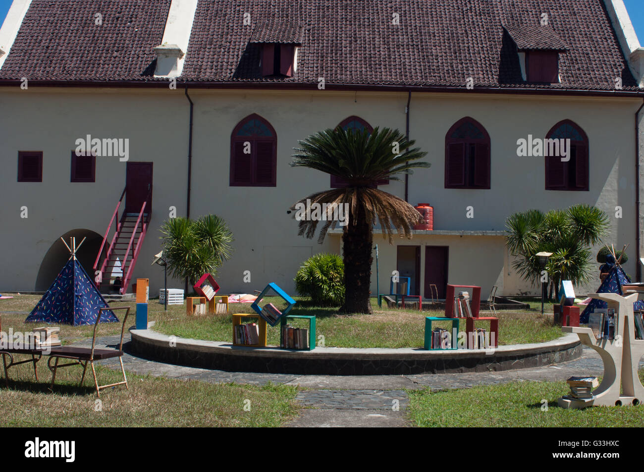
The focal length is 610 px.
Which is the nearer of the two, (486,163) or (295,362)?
(295,362)

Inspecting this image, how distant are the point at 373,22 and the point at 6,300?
1777 centimetres

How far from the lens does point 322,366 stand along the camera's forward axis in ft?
32.2

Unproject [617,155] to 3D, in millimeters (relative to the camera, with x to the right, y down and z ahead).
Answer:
(11368, -3112, 23438)

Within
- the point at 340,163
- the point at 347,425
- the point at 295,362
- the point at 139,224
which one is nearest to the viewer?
the point at 347,425

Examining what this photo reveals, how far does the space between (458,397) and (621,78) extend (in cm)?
2012

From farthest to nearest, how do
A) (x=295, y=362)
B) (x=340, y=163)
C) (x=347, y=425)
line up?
(x=340, y=163) → (x=295, y=362) → (x=347, y=425)

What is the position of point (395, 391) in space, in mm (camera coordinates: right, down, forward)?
(1044, 2222, 8688)

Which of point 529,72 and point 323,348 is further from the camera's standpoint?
point 529,72

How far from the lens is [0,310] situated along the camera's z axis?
1741cm

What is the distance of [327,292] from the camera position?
1600 centimetres

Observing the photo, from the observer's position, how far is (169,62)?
76.0 ft

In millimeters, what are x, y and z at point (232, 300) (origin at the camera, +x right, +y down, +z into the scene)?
(-2700, 1949, 18266)

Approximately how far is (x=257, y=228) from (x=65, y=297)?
30.3 feet

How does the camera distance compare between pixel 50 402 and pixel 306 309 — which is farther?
pixel 306 309

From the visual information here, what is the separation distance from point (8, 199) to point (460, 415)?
21.6 m

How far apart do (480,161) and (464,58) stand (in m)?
4.28

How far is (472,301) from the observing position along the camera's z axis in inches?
435

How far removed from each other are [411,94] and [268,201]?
6.82 m

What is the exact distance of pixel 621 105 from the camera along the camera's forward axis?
23.5 m

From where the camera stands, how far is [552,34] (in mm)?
24188

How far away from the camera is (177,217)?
2305cm

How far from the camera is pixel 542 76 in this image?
23500mm
